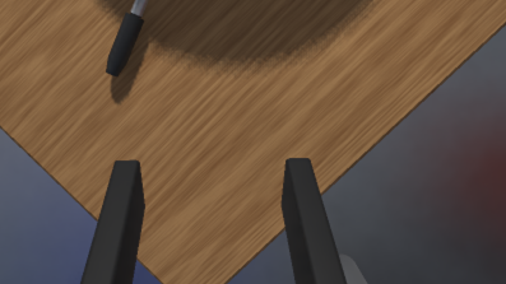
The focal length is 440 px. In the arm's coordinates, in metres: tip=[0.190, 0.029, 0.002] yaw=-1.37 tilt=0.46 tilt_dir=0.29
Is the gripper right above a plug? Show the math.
Plug: at (126, 36)
Going straight down, the gripper lands at: (218, 146)
Error right in the picture ≈ -0.039 m
Error up in the picture ≈ 0.051 m
Picture right, in the arm's axes = (cos(yaw), sin(yaw)) = (cos(-1.37), sin(-1.37)) = (0.199, -0.980)
Picture up, in the arm's axes = (-sin(yaw), cos(yaw)) = (0.980, 0.199)
Move = error right * picture right + error up * picture up = -0.039 * (0.199, -0.980) + 0.051 * (0.980, 0.199) = (0.042, 0.048) m
Target = tip + move = (0.190, 0.029) + (0.042, 0.048) = (0.232, 0.077) m
Distance to move = sqrt(0.042^2 + 0.048^2) = 0.064 m
Lined up (within 0.02 m)? 0.064 >= 0.02, so no
